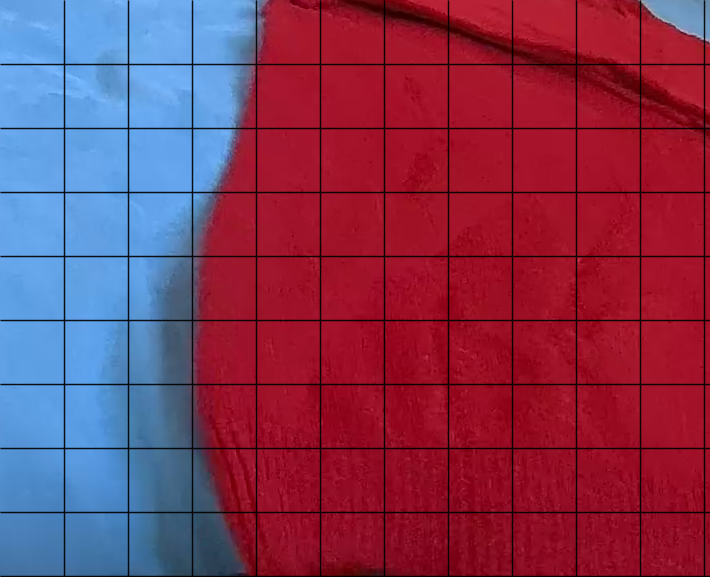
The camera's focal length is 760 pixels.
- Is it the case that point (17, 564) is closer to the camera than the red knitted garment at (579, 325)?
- Yep
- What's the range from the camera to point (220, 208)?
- 0.215 m
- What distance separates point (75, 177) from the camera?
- 0.214 m
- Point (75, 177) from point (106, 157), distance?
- 0.014 m
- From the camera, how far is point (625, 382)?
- 0.203 m
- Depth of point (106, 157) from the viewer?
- 0.224 m
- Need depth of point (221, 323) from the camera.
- 0.180 m
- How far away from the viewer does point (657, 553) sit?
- 0.158 m
